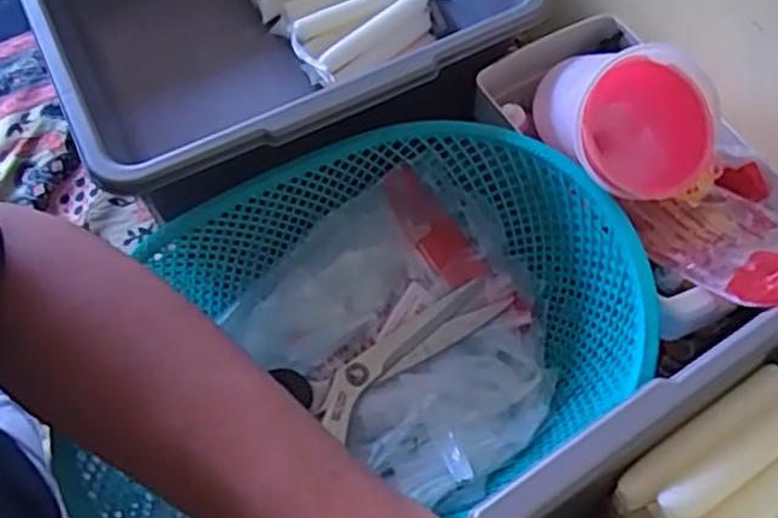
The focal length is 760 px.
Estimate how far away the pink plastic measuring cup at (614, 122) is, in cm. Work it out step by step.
Endpoints: (533, 121), (719, 121)
Actual size ≈ 10.6 cm
Size in pixels = 719 - 533 = 186 px
Distance from the camera = focal length × actual size / size in pixels = 760 × 10.6 / 186 = 43.3 cm
